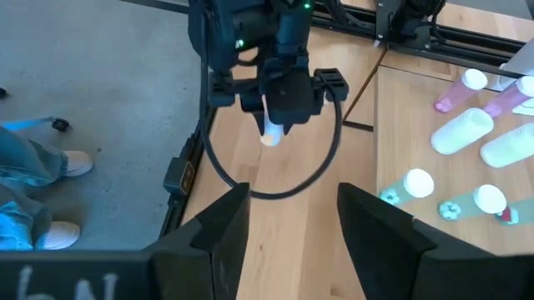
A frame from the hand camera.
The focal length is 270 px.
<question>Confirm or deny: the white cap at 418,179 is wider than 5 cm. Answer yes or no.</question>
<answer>No</answer>
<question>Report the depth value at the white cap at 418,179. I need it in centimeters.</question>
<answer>Around 25.4 cm.</answer>
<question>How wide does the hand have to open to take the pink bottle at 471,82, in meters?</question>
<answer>Just about 0.024 m.</answer>
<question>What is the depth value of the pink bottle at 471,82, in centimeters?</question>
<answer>Depth: 31.4 cm.</answer>
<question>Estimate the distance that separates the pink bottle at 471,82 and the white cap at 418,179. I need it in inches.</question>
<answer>roughly 6.1 in</answer>
